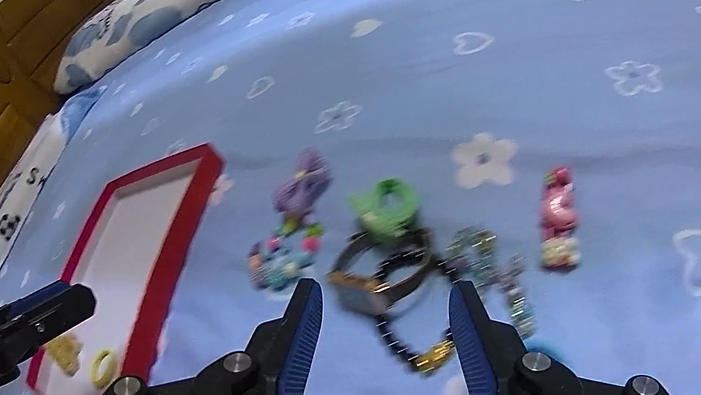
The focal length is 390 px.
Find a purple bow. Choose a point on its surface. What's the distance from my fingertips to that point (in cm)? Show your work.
Where the fingertips would meet: at (383, 297), depth ≈ 12.9 cm
Purple bow: at (295, 197), depth ≈ 26.1 cm
Ahead = object depth - fingertip depth = 26.1 - 12.9 = 13.2 cm
Right of the fingertips ≈ -6.0 cm
Down from the fingertips ≈ -3.2 cm
Straight-line distance = √(ahead² + right² + down²) = √(13.2² + (-6.0)² + (-3.2)²) = 14.8 cm
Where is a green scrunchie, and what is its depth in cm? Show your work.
Pixel: (381, 219)
Edge pixels: (361, 224), (417, 196)
Size in the image = √((417 - 361)² + (224 - 196)²) = 63 px
Actual size ≈ 3.8 cm
Distance = focal length × actual size / size in the image = 390 × 3.8 / 63 = 23.5 cm
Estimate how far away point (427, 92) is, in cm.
30.3
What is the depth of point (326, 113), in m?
0.339
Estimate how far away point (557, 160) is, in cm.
21.6
